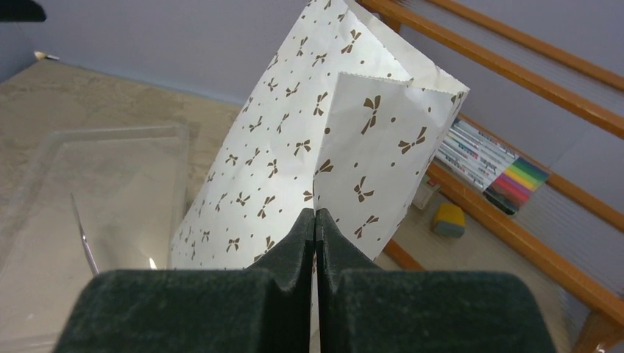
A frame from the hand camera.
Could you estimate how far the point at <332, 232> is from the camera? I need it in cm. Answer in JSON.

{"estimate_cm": 10.9}

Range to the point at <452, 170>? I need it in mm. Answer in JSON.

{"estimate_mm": 401}

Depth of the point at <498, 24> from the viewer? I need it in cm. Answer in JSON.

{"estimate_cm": 39.0}

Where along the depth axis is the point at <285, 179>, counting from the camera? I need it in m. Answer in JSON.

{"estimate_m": 0.200}

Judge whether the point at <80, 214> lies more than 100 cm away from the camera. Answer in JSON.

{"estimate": false}

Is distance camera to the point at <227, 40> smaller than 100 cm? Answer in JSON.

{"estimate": true}

